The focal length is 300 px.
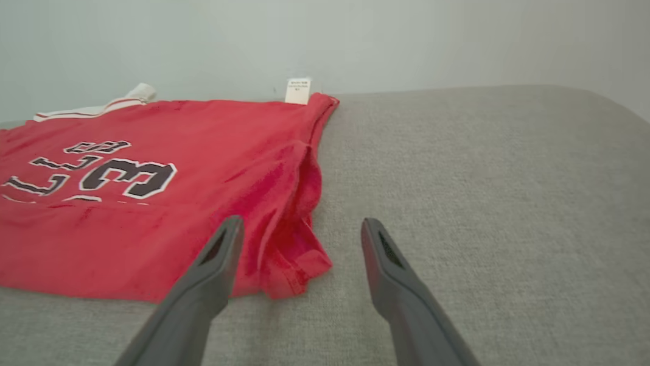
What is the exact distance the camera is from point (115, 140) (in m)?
0.283

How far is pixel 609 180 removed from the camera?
219mm

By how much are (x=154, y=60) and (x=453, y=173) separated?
0.616 meters

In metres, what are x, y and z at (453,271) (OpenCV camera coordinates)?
(0.069, 0.048, 0.161)

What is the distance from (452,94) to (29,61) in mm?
823

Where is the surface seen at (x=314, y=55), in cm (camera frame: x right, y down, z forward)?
(-2.2, -24.2, 58.2)

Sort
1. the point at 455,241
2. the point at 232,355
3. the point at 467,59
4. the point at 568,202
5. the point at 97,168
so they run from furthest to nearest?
the point at 467,59, the point at 97,168, the point at 568,202, the point at 455,241, the point at 232,355

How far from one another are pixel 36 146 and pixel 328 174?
313mm

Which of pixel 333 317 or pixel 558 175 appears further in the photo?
pixel 558 175

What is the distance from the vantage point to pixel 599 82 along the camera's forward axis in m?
0.598

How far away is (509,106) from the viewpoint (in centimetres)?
31.6

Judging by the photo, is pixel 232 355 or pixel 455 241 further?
pixel 455 241

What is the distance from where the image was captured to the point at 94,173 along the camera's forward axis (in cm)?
23.6

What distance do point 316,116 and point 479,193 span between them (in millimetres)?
150

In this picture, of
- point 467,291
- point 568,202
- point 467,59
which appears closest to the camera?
point 467,291

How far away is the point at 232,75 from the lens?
60.8cm

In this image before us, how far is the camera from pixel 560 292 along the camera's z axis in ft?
0.497

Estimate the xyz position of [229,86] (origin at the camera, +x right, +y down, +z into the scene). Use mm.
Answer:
(-200, -201, 621)

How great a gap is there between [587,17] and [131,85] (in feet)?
2.850

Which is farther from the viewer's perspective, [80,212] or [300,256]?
[80,212]

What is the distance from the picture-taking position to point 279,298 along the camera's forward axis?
15.1cm

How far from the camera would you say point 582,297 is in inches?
5.88

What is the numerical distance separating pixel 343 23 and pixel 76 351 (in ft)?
1.888
